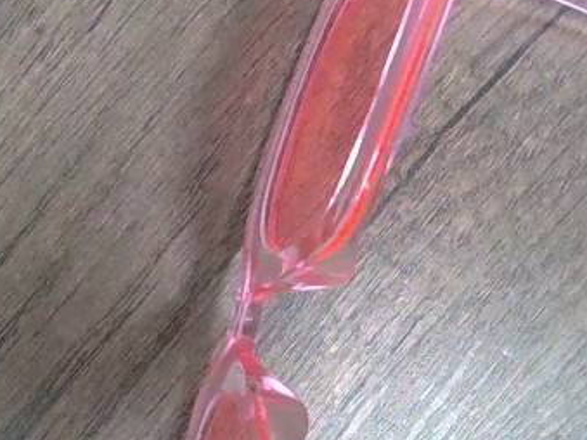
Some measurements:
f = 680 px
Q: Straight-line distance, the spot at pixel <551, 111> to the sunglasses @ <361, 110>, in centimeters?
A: Straight line: 3.8 cm.
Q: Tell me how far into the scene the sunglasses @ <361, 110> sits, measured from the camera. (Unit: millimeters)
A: Around 134 mm.
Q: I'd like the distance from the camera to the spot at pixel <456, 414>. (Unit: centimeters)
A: Approximately 13.7 cm.
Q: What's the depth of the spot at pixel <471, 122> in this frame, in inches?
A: It's roughly 5.4 in from the lens.
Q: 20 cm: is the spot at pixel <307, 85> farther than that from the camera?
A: no
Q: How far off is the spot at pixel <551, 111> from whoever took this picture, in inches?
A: That's 5.5 in.
